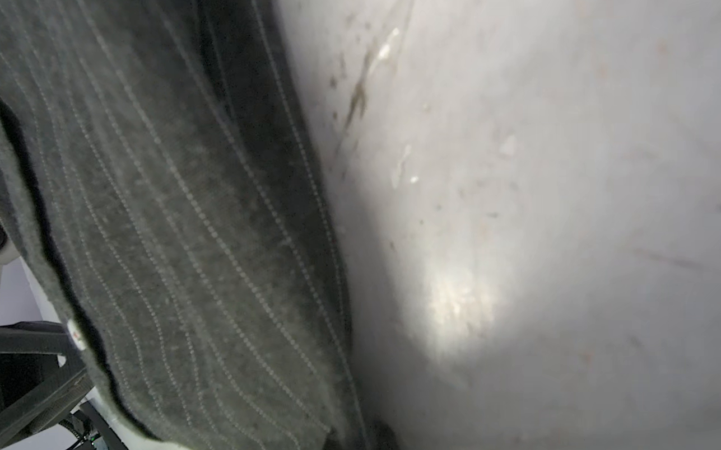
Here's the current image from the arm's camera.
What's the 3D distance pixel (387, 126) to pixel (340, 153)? 1.3 cm
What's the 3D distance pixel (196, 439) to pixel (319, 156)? 10.4 cm
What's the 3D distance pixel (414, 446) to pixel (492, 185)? 6.4 cm
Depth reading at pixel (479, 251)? 6.5 cm
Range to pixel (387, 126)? 6.9 cm
